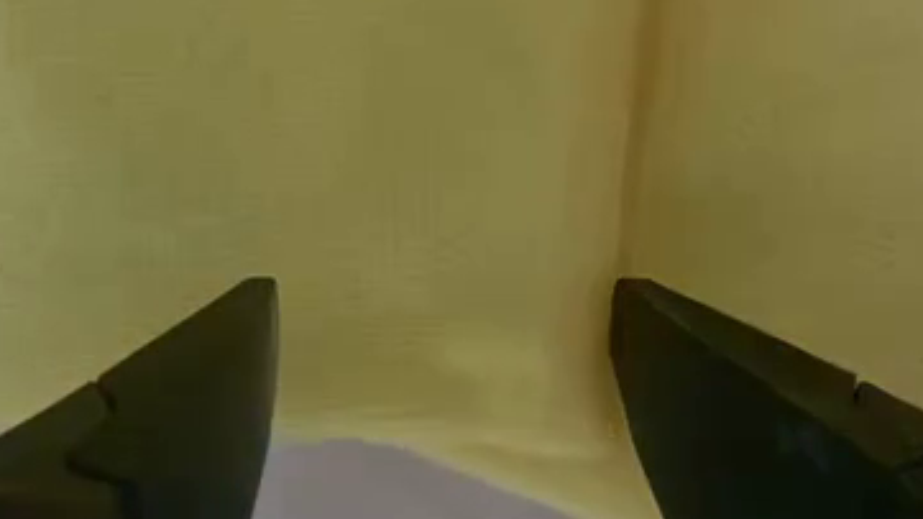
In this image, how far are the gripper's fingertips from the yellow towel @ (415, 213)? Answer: About 19 mm.
